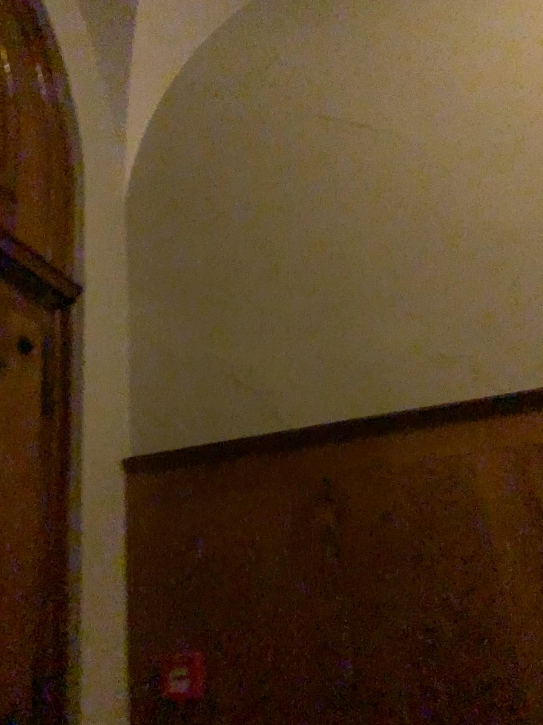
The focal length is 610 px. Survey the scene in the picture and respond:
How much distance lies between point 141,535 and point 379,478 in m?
0.90

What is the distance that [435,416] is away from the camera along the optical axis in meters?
2.09

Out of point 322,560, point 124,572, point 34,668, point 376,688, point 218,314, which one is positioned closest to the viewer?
point 34,668

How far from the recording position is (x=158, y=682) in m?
2.03

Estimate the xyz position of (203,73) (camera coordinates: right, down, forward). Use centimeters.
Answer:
(-32, -137, 295)

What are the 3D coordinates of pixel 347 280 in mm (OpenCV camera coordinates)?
(306, -293, 2385)

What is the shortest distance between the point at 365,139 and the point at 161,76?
1.09 m

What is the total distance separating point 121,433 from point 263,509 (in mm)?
641

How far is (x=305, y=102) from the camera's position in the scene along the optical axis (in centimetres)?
273

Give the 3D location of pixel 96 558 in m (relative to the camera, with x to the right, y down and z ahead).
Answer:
(-0.58, 0.68, 2.02)

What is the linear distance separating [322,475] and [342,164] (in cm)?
131

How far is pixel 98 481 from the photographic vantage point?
7.02 feet

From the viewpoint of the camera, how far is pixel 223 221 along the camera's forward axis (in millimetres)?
2639

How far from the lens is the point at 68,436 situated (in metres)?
2.12

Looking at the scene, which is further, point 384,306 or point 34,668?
point 384,306

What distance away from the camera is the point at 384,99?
2615mm

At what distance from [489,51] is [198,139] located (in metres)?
1.32

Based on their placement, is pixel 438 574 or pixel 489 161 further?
pixel 489 161

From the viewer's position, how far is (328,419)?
226 centimetres

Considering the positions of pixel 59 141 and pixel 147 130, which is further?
pixel 147 130

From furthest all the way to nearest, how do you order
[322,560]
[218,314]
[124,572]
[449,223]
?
[218,314]
[449,223]
[124,572]
[322,560]

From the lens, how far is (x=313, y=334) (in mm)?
2350

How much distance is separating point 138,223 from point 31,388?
1071 mm
